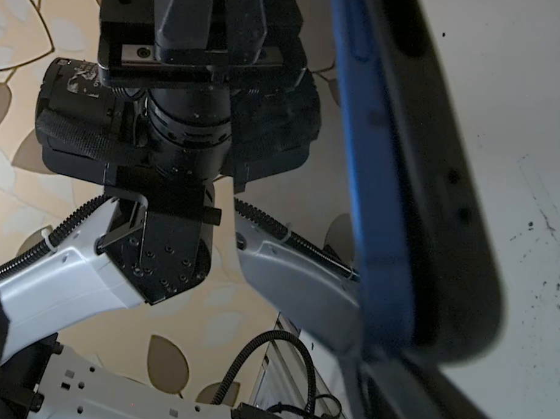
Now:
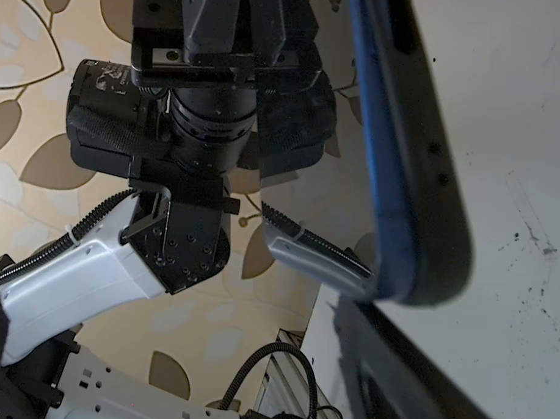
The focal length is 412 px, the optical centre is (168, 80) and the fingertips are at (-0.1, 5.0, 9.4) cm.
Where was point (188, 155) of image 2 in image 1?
[167, 162]
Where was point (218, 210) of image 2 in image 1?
[197, 220]
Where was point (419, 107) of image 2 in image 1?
[432, 124]
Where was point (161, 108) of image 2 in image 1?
[138, 111]
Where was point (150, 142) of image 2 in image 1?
[125, 147]
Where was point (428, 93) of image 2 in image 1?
[441, 101]
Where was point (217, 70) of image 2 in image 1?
[192, 69]
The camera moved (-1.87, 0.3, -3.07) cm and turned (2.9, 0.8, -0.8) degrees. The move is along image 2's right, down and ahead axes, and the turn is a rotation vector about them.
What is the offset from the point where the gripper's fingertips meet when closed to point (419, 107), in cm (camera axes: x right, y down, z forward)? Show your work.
In image 1: (432, 124)
Lens distortion: small
Corrected for the turn = (432, 124) rotated by (-2.9, -0.8, 0.8) degrees = (425, 148)
Disparity in y = 148 - 107 = 41 px
Pixels from centre = 148 - 80 = 68 px
Depth = (focal length · move down - pixels from centre · move ahead) / disparity = (412 · 0.3 - 68 · (-3.07)) / 41 = (123.6 - (-208.76)) / 41 = 332.36 / 41 = 8.1 cm
Right of the camera = (x - centre x) · depth / focal length = (419 - 168) · 8.1 / 412 = 4.9 cm
Down from the camera = (y - centre y) · depth / focal length = (107 - 80) · 8.1 / 412 = 0.5 cm
Offset = (right, down, depth) - fingertips = (4.9, 0.5, 8.1) - (-0.1, 5.0, 9.4) = (5.0, -4.5, -1.3) cm
Would the fingertips close on that exact spot? no
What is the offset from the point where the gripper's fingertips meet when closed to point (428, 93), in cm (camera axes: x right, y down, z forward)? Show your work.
In image 1: (441, 101)
Lens distortion: small
Corrected for the turn = (441, 101) rotated by (-2.9, -0.8, 0.8) degrees = (433, 125)
Disparity in y = 125 - 93 = 32 px
Pixels from centre = 125 - 80 = 45 px
Depth = (focal length · move down - pixels from centre · move ahead) / disparity = (412 · 0.3 - 45 · (-3.07)) / 32 = (123.6 - (-138.15)) / 32 = 261.75 / 32 = 8.2 cm
Right of the camera = (x - centre x) · depth / focal length = (428 - 168) · 8.2 / 412 = 5.2 cm
Down from the camera = (y - centre y) · depth / focal length = (93 - 80) · 8.2 / 412 = 0.3 cm
Offset = (right, down, depth) - fingertips = (5.2, 0.3, 8.2) - (-0.1, 5.0, 9.4) = (5.3, -4.7, -1.2) cm
Would the fingertips close on that exact spot? no
